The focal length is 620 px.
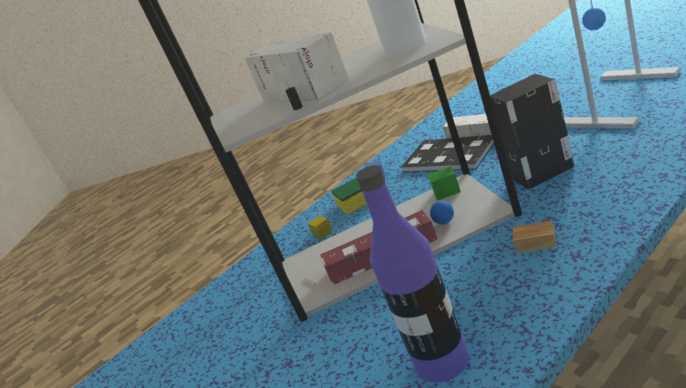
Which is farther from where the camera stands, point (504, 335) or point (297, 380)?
point (297, 380)

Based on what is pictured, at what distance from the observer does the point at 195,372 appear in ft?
3.33

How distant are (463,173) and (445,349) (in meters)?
0.53

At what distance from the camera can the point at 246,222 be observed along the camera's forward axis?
293.2cm

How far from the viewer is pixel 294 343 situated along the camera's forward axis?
98.5 centimetres

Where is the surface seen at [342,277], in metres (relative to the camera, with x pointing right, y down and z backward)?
(-0.001, 0.144, -1.068)

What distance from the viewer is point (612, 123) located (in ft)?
3.94

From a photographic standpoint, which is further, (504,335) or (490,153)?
(490,153)

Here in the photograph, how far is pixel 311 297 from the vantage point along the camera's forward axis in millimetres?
1064

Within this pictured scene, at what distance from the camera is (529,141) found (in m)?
1.09

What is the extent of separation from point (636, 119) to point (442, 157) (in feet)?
1.25

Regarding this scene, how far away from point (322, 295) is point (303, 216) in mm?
333

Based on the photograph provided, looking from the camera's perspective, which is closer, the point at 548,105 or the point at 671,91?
the point at 548,105

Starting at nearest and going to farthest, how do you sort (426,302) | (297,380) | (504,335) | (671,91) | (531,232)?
(426,302) < (504,335) < (297,380) < (531,232) < (671,91)

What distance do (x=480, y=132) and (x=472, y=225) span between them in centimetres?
35.5

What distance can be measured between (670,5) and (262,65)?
1257mm

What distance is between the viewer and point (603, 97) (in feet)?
4.39

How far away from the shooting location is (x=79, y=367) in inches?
92.59

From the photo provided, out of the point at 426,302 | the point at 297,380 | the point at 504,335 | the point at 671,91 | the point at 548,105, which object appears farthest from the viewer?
the point at 671,91

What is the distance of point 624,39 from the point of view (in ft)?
5.16

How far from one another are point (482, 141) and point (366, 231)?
349 mm

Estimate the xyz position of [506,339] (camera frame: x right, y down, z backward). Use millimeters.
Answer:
(218, 195, -830)

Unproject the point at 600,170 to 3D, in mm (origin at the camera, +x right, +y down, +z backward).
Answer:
(456, -41, -1096)
